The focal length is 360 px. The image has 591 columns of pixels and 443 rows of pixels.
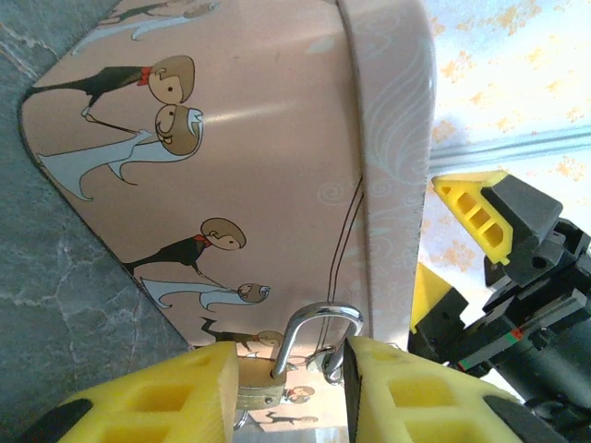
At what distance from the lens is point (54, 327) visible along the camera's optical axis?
0.078 meters

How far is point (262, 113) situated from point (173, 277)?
59 mm

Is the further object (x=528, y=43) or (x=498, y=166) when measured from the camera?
(x=498, y=166)

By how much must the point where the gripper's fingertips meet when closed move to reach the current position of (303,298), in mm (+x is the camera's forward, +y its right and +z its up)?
(11, 2, 13)

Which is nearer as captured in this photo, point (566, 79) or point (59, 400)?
point (59, 400)

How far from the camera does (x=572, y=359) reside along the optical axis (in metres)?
0.178

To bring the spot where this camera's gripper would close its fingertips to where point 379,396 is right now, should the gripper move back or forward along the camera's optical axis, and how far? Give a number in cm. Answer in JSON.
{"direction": "back", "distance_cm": 3.0}

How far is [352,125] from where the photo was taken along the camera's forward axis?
67 mm

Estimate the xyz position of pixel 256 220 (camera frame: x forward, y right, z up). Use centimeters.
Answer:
(8.3, -0.8, 0.1)

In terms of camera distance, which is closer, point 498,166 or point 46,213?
point 46,213

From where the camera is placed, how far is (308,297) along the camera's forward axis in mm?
104

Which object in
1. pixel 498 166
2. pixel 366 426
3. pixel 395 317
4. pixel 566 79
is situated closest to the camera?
pixel 366 426

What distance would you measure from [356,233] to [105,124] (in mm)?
58

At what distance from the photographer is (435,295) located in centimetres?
25.3

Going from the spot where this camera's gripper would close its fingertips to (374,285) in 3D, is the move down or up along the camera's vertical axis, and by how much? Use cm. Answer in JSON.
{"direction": "up", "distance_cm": 1.8}

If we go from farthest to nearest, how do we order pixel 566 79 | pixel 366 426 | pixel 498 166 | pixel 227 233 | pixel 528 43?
pixel 498 166 → pixel 566 79 → pixel 528 43 → pixel 227 233 → pixel 366 426

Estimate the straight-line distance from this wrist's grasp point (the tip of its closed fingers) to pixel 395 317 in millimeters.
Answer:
35

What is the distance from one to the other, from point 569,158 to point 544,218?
0.664 m

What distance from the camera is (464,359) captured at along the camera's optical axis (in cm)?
20.2

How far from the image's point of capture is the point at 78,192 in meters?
0.082

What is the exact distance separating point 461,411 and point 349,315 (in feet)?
0.147

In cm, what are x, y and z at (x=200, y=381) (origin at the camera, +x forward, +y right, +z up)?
(7.0, -1.7, -3.1)

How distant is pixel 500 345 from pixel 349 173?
16.8cm

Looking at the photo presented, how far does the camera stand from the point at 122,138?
71 mm

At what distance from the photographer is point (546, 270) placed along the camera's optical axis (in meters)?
0.168

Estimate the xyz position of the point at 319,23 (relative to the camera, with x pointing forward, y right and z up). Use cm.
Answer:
(6.5, 0.5, 3.6)
